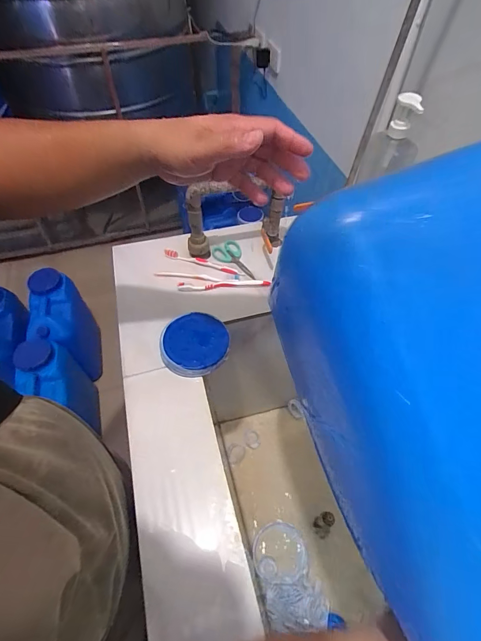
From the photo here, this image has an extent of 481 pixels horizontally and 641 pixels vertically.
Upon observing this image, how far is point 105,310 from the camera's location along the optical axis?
1.725 meters

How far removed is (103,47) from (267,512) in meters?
1.812

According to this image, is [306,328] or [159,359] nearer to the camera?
[306,328]

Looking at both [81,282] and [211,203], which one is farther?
[81,282]

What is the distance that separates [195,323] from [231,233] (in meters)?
0.286

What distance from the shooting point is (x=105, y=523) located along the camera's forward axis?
1.188ft

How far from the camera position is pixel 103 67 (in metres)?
1.470

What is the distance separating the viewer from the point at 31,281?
1308 millimetres

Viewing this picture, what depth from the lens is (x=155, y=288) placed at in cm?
69.3

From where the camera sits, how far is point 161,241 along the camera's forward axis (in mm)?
770

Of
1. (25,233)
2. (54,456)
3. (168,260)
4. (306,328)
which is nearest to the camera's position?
(306,328)

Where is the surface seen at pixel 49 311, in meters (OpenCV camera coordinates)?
(-0.714, -0.034, 1.276)

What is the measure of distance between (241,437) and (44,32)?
1.731m

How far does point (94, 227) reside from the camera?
2.121m

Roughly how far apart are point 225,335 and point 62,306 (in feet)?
3.177

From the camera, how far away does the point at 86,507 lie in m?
0.341

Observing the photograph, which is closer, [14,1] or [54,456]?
[54,456]

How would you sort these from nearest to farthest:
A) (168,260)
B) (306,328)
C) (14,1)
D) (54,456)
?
(306,328) < (54,456) < (168,260) < (14,1)

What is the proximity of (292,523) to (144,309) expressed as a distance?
1.972 feet

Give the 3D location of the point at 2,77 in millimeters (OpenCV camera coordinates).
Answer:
(-1060, -1084, 1520)

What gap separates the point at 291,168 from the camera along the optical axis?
14.60 inches

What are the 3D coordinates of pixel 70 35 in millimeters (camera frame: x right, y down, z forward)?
(-694, -1165, 1392)

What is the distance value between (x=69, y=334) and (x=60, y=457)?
40.95 inches
